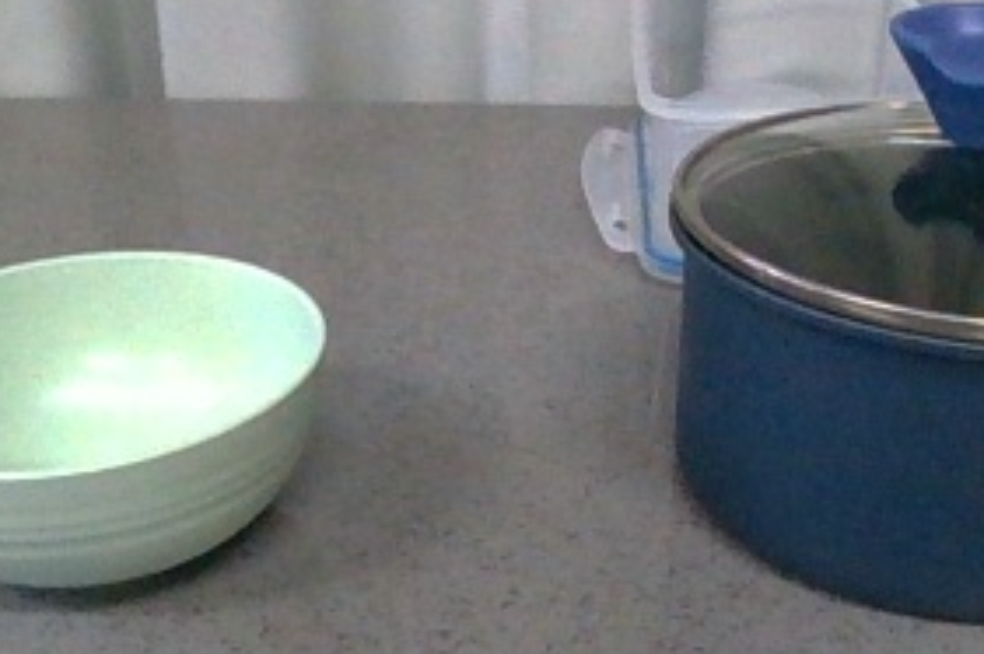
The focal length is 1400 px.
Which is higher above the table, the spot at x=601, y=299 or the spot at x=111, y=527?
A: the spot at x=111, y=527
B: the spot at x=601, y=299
A
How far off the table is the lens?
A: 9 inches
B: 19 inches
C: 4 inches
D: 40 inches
A
